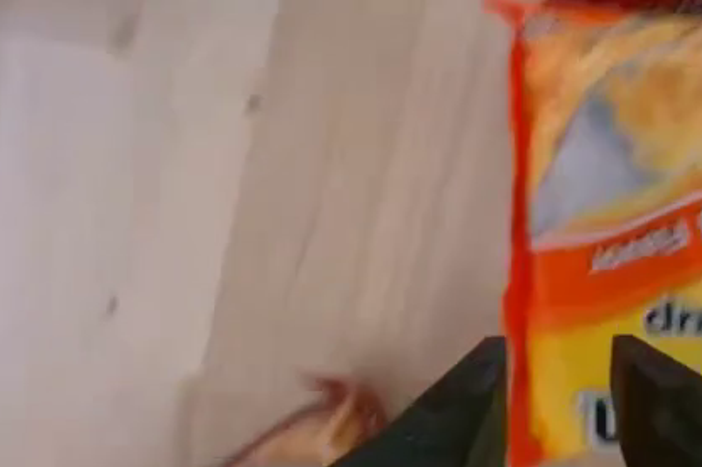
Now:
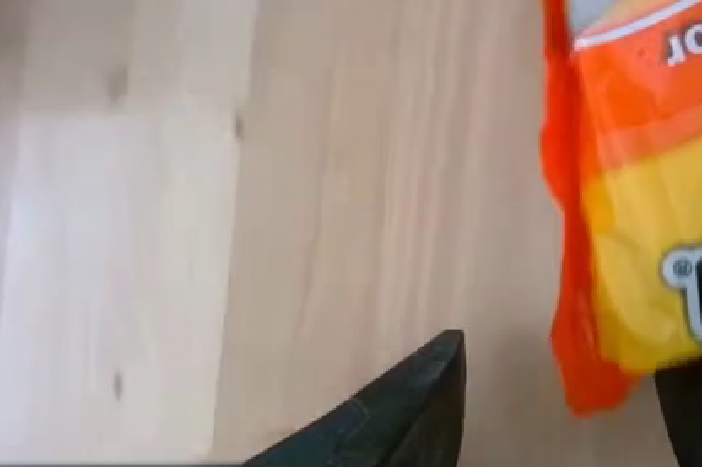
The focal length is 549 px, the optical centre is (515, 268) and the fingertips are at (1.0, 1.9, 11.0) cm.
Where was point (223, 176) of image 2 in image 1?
[234, 143]
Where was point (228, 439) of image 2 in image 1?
[219, 365]
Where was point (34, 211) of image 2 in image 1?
[25, 135]
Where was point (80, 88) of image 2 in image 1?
[82, 24]
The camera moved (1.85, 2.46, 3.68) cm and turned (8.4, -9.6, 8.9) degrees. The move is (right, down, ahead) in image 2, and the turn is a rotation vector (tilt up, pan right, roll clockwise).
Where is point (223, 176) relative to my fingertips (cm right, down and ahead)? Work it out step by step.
In image 1: (234, 143)
Lens distortion: small
With the camera's turn undone = (234, 143) rotated by (-8.4, 9.6, -8.9) degrees = (337, 265)
Parallax in x = 337 - 223 = 114 px
Pixels from centre = 337 - 515 = -178 px
Depth = (focal length · move right - pixels from centre · move ahead) / parallax = (549 · 1.85 - (-178) · 3.68) / 114 = (1015.65 - (-655.04)) / 114 = 1670.69 / 114 = 14.7 cm
Right of the camera = (x - centre x) · depth / focal length = (223 - 515) · 14.7 / 549 = -7.8 cm
Down from the camera = (y - centre y) · depth / focal length = (176 - 268) · 14.7 / 549 = -2.5 cm
Offset = (right, down, depth) - fingertips = (-7.8, -2.5, 14.7) - (1.0, 1.9, 11.0) = (-8.8, -4.4, 3.7) cm
Is that point where the fingertips would close? no
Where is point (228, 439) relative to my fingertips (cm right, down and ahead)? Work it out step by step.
In image 1: (219, 365)
Lens distortion: small
With the camera's turn undone = (219, 365) rotated by (-8.4, 9.6, -8.9) degrees = (343, 478)
Parallax in x = 343 - 228 = 115 px
Pixels from centre = 343 - 515 = -172 px
Depth = (focal length · move right - pixels from centre · move ahead) / parallax = (549 · 1.85 - (-172) · 3.68) / 115 = (1015.65 - (-632.96)) / 115 = 1648.61 / 115 = 14.3 cm
Right of the camera = (x - centre x) · depth / focal length = (228 - 515) · 14.3 / 549 = -7.5 cm
Down from the camera = (y - centre y) · depth / focal length = (439 - 268) · 14.3 / 549 = 4.5 cm
Offset = (right, down, depth) - fingertips = (-7.5, 4.5, 14.3) - (1.0, 1.9, 11.0) = (-8.5, 2.6, 3.3) cm
Is that point where the fingertips would close? no
